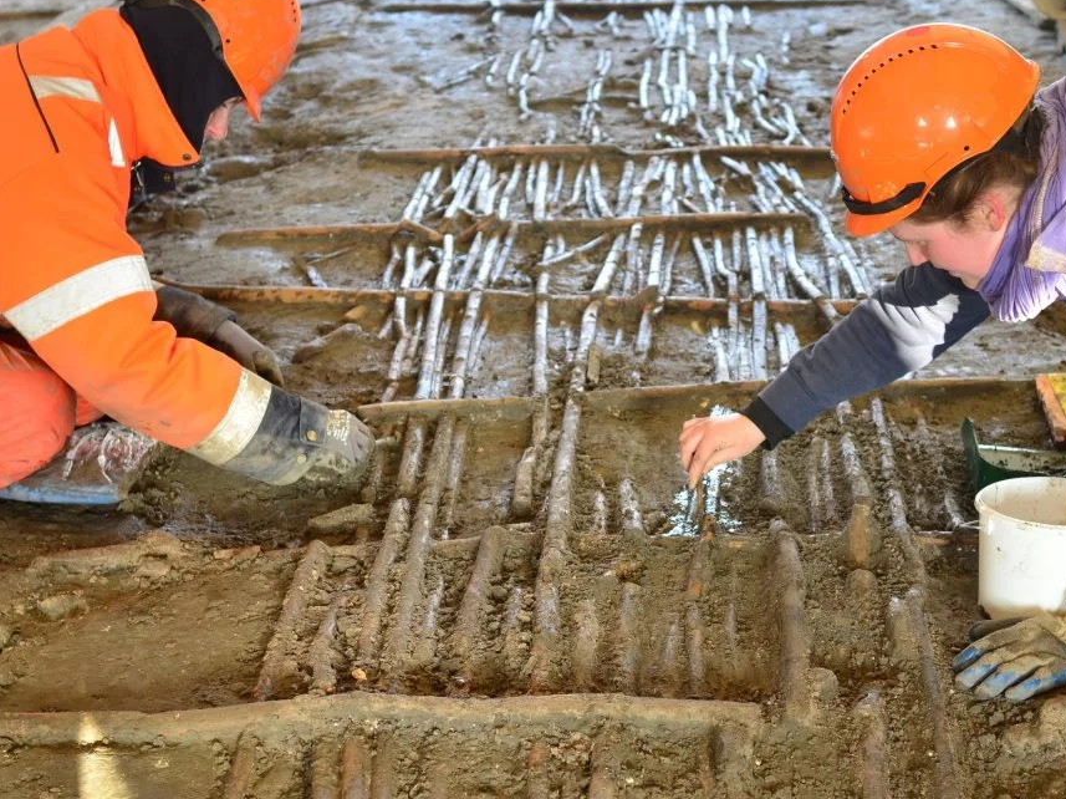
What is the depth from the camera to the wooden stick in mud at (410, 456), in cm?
352.3
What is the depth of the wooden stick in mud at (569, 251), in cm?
477.7
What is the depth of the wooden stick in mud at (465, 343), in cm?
414.1
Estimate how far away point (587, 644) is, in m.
2.686
